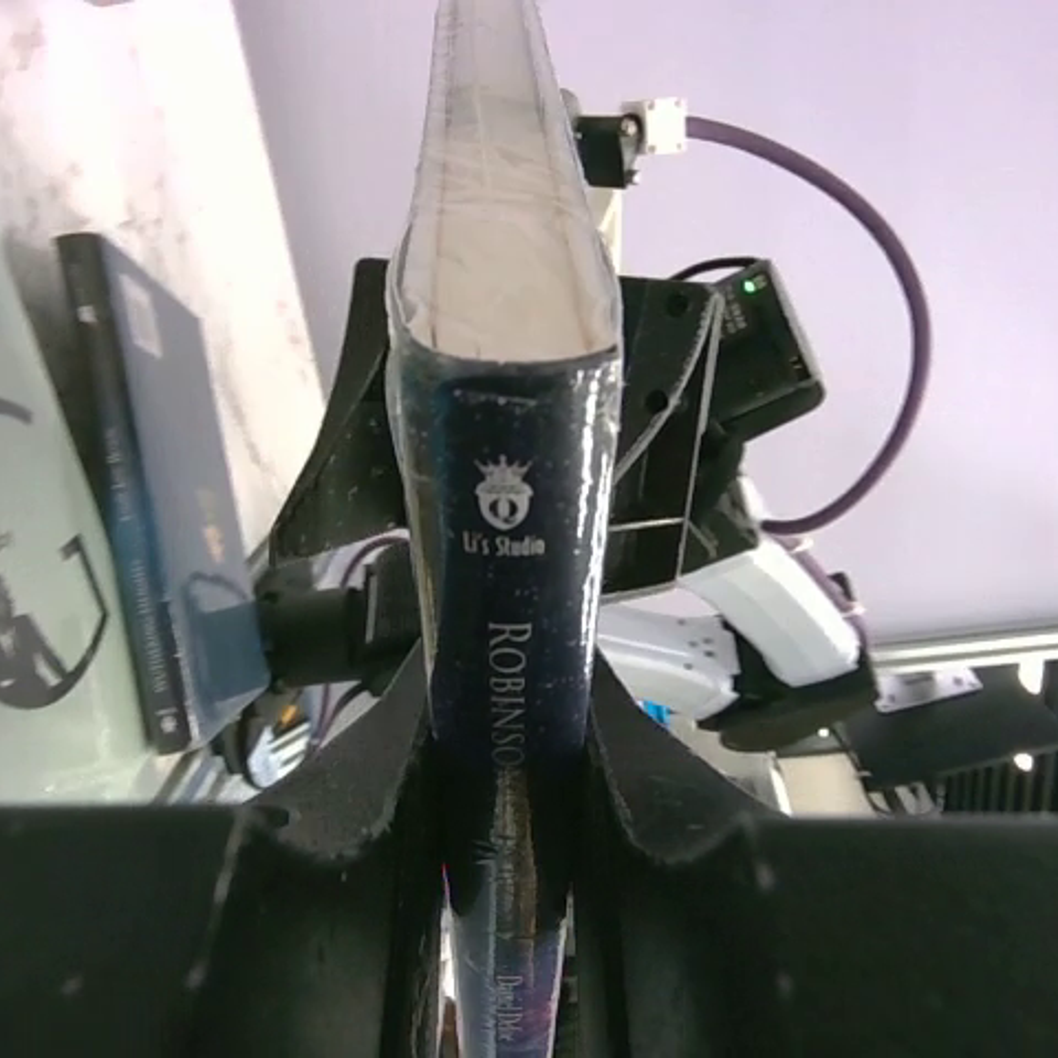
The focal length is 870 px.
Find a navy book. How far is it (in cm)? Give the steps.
Location: (162, 483)
Endpoints: (116, 248), (211, 735)
Size in the image = sqrt((211 - 116)^2 + (735 - 248)^2) = 496 px
Actual size ≈ 21.6 cm
Depth = focal length * actual size / size in the image = 870 * 21.6 / 496 = 37.9 cm
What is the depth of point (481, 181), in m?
0.08
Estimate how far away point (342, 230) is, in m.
0.75
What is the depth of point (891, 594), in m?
0.88
